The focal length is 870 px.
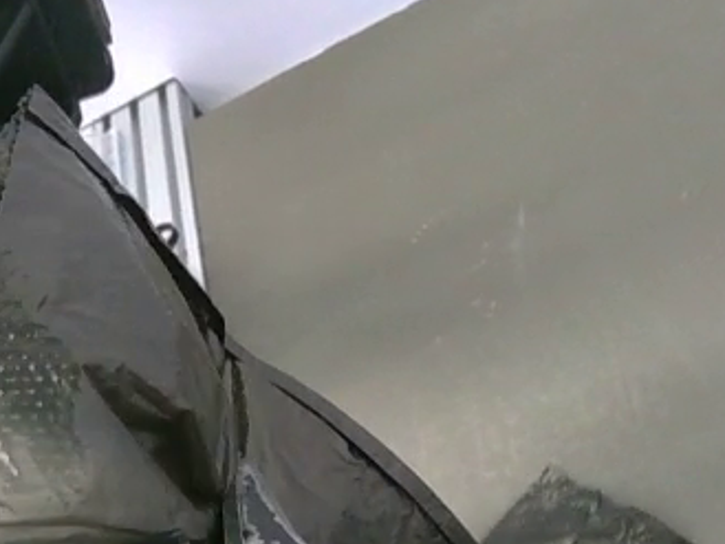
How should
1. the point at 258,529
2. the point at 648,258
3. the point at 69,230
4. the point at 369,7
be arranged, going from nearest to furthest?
the point at 258,529 < the point at 69,230 < the point at 648,258 < the point at 369,7

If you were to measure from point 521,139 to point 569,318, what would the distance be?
137 mm

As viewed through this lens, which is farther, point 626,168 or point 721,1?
point 721,1

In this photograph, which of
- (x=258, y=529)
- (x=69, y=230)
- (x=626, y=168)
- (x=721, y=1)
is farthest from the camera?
(x=721, y=1)

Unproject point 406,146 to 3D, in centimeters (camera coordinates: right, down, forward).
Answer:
(2.9, -8.6, 62.2)

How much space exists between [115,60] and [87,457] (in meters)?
0.69

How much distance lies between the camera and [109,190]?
142mm

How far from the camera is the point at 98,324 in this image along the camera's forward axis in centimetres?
11.9

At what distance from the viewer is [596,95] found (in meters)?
0.58

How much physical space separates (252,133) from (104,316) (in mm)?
587

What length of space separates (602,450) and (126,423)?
390mm

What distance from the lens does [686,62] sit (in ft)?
1.86

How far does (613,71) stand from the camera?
0.59 meters

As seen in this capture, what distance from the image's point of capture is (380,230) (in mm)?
593

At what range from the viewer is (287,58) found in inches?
30.17

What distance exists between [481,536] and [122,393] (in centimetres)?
38.0

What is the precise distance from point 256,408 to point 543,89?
493 mm

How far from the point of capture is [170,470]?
0.11m

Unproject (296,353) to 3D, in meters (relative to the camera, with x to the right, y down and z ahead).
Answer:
(-0.044, 0.054, 0.568)

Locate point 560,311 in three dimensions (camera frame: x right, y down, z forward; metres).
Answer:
(0.111, 0.024, 0.512)

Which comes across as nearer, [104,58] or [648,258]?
[104,58]

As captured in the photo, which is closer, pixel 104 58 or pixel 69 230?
pixel 69 230

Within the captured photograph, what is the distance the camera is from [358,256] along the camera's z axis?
0.59m
